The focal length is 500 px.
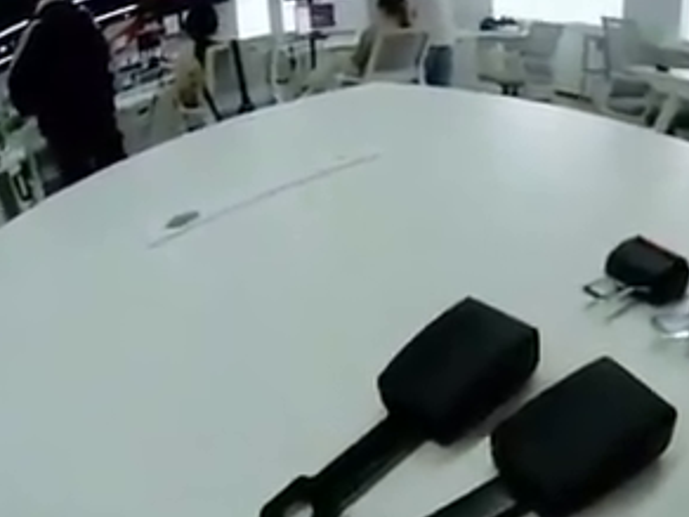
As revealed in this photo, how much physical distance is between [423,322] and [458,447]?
98mm

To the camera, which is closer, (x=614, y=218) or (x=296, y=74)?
(x=614, y=218)

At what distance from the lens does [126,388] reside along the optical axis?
0.29 meters

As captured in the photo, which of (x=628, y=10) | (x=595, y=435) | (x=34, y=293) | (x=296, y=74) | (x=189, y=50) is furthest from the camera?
(x=628, y=10)

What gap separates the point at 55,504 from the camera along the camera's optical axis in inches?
8.71

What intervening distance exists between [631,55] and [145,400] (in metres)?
3.31

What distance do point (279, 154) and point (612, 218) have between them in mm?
420

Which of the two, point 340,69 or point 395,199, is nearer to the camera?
point 395,199

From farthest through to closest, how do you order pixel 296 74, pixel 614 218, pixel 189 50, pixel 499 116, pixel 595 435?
1. pixel 296 74
2. pixel 189 50
3. pixel 499 116
4. pixel 614 218
5. pixel 595 435

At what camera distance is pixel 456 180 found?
1.612 feet

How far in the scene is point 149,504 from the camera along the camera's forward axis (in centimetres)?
21.3

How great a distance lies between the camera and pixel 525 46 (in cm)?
368.2

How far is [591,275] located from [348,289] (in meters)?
0.17

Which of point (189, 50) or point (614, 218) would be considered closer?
point (614, 218)

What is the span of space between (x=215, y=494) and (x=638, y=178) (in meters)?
0.51

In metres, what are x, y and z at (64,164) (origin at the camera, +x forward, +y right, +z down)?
(2.004, -1.268, -0.502)

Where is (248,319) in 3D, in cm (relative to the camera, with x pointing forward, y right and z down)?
(33.2, -6.4, 3.9)

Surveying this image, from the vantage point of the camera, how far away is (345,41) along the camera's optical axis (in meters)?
2.73

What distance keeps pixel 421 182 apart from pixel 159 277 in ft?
0.86

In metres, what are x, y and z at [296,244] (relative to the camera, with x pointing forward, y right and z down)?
(0.414, -0.040, -0.013)

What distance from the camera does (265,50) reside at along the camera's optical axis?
7.584 feet

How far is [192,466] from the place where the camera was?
23.0 centimetres

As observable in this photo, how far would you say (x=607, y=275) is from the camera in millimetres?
314
